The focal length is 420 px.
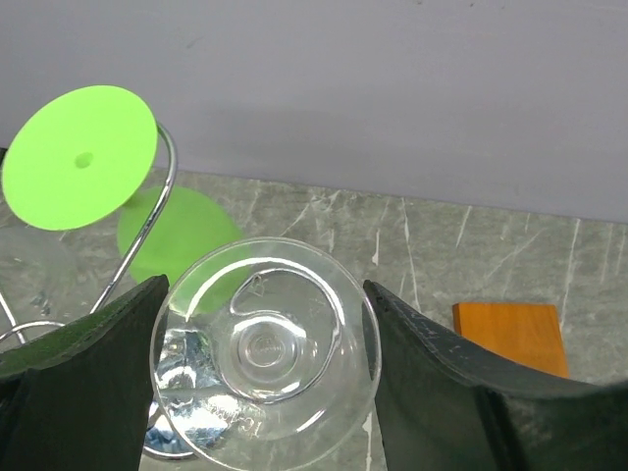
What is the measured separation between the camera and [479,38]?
1.123 feet

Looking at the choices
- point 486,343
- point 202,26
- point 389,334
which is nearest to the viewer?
point 389,334

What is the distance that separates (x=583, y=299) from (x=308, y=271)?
1.800 ft

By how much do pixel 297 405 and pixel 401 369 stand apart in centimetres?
3.8

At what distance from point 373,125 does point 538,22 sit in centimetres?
16.9

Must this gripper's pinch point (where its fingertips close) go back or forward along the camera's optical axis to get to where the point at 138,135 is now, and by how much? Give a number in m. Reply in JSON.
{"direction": "forward", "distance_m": 0.036}

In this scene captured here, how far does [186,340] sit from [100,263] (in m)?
0.437

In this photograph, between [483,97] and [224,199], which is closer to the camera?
[483,97]

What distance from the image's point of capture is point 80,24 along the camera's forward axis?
35.4 cm

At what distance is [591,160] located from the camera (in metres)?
0.476

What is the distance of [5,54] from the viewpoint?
392 mm

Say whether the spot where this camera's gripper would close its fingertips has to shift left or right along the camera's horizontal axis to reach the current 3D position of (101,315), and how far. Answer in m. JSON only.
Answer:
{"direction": "left", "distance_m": 0.037}

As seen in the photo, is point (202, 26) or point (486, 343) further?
point (486, 343)

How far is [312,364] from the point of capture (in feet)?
0.414

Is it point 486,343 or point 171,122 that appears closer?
point 171,122

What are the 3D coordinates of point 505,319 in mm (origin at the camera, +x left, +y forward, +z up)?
(-225, 514, -99)

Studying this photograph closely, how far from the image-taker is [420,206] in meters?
0.575

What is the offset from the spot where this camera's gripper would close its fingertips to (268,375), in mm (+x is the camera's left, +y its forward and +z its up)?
(-3, -24, -23)

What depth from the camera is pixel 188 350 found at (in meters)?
0.125

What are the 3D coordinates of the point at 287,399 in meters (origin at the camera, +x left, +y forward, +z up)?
(0.008, 0.123, -0.048)

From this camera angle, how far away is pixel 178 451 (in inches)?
17.06

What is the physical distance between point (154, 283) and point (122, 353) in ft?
0.118

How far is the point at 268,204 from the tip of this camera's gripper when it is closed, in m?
0.410

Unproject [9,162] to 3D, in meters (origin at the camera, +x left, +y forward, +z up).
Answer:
(0.141, 0.185, 0.034)

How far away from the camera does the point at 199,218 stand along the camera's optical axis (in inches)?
10.42

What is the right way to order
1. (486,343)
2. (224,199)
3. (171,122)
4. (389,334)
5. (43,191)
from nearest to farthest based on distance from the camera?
(389,334), (43,191), (171,122), (486,343), (224,199)

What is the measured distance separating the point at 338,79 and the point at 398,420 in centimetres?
34.7
